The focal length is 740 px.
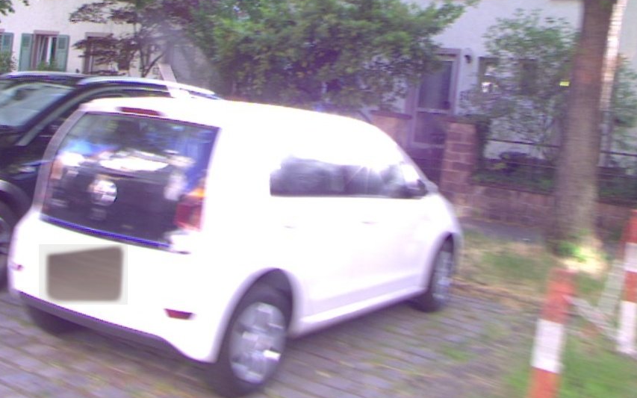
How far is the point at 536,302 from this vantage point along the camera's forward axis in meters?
6.54

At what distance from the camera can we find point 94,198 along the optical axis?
13.0ft

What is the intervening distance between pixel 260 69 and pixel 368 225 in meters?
9.15

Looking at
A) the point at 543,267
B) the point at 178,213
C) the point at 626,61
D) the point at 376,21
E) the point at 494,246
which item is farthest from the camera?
the point at 626,61

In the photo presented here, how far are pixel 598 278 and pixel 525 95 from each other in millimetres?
6189

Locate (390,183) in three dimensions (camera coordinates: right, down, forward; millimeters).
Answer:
(516, -107, 5194)

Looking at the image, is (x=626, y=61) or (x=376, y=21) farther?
(x=626, y=61)

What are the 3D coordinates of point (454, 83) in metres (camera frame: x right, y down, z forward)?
(3.11, -2.55, 16.64)

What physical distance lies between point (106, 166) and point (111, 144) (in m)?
0.23

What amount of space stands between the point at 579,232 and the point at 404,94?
22.2 feet

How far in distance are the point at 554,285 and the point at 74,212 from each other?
15.2ft

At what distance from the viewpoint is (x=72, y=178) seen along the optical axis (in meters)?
4.05

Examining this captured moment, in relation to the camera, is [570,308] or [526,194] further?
[526,194]

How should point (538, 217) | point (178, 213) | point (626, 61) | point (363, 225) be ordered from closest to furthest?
point (178, 213)
point (363, 225)
point (538, 217)
point (626, 61)

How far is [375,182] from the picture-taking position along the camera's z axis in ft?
16.4

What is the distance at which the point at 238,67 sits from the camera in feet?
50.4

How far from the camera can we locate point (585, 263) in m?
7.74

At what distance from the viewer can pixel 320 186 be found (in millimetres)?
4401

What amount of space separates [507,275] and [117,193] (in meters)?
4.58

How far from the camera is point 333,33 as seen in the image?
13.3 m

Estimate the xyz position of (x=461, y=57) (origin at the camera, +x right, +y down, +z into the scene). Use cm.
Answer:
(326, -309, 1651)

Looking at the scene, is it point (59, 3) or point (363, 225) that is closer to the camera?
point (363, 225)

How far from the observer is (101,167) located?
13.8 feet
